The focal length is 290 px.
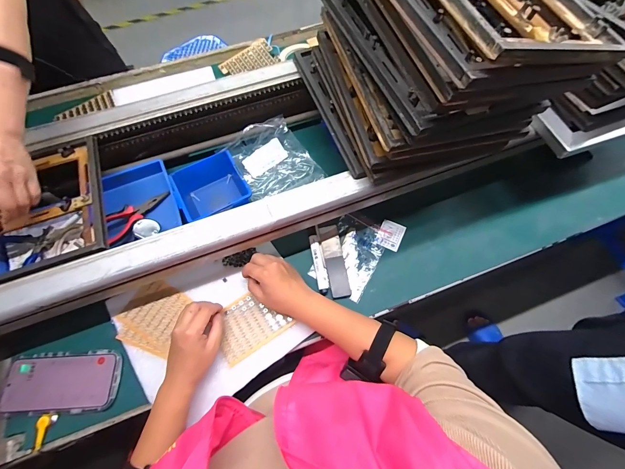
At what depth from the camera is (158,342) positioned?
1.513 ft

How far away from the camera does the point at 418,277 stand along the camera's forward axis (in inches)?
20.18

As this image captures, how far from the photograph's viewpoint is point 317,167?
60.6cm

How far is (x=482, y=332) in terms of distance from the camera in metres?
1.082

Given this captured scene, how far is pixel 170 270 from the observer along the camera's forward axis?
0.432 m

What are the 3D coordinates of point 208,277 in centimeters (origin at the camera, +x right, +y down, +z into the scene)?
(-18.6, 7.6, 50.7)

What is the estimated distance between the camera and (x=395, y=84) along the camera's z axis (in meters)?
0.354

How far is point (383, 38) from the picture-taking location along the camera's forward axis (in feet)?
1.178

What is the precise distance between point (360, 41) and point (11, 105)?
486 mm

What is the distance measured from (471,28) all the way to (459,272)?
38.0 cm

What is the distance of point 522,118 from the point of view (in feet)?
1.340

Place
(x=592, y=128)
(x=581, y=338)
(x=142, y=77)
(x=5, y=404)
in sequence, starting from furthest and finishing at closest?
(x=142, y=77) > (x=581, y=338) > (x=592, y=128) > (x=5, y=404)

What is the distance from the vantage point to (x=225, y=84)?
533 millimetres

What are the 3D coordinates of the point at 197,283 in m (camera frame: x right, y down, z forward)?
(-0.204, 0.086, 0.506)

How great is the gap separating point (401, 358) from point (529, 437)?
152mm

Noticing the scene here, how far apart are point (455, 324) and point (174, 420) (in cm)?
101.3

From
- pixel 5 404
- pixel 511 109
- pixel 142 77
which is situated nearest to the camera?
pixel 511 109

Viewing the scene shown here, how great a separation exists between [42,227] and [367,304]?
2.025 feet

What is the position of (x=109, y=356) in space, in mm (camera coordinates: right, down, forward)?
(-323, 193, 452)

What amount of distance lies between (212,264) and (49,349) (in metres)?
0.293

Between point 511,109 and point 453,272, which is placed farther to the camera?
point 453,272

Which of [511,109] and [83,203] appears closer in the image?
[511,109]
